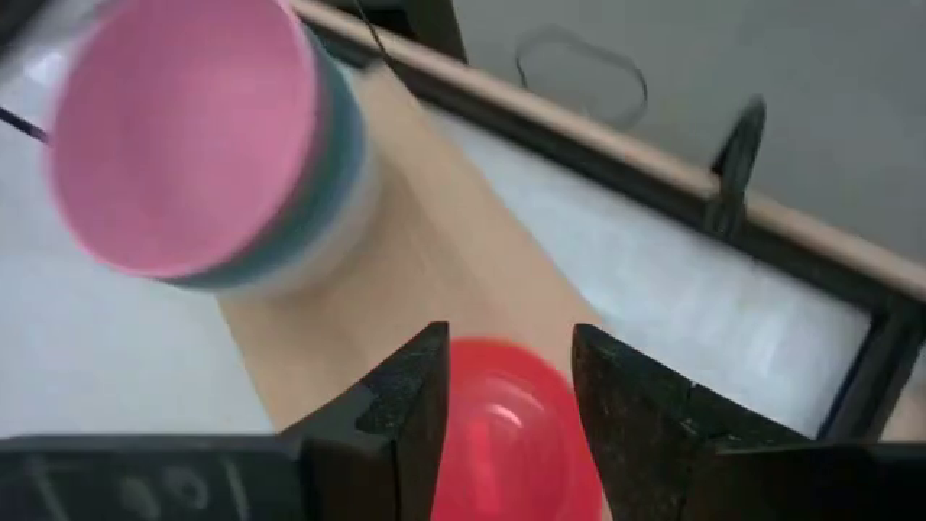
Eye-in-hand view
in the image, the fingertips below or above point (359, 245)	below
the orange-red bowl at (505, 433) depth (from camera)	0.26 m
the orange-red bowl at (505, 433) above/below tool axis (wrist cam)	0.12 m down
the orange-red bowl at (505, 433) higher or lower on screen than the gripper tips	lower
